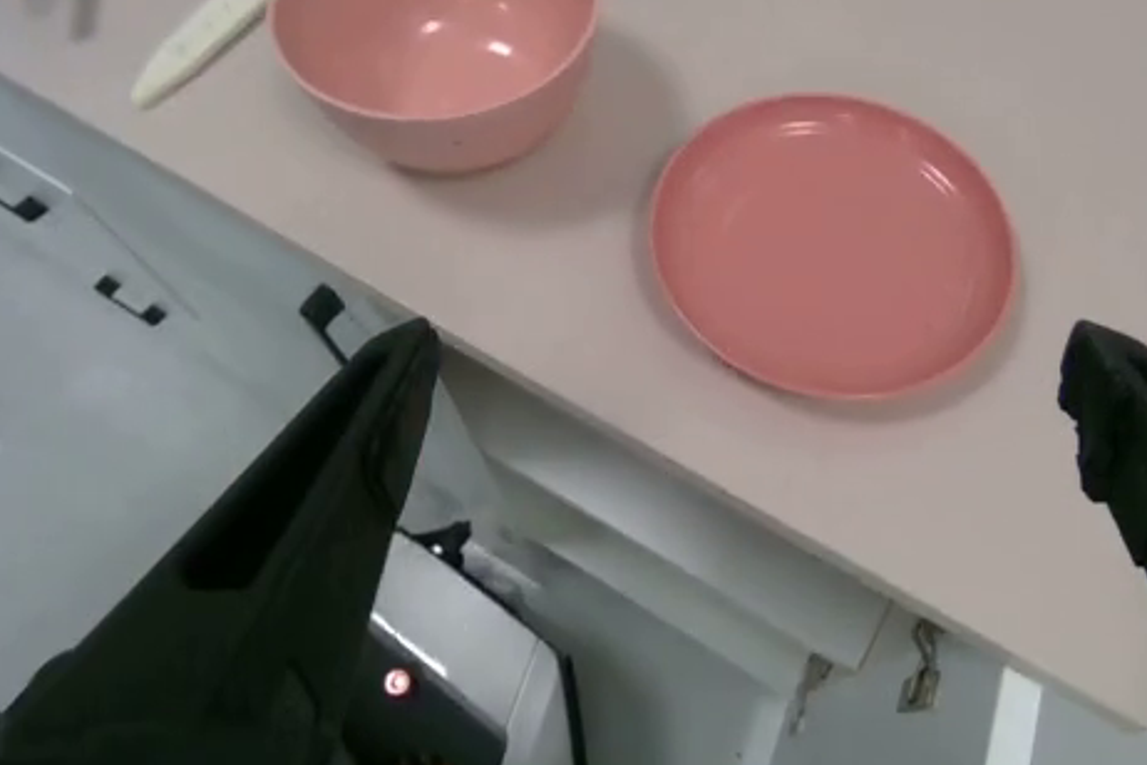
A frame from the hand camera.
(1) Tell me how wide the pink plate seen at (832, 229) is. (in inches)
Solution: 6.5
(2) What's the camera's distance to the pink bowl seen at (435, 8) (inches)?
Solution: 16.3
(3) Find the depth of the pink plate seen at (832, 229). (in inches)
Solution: 15.7
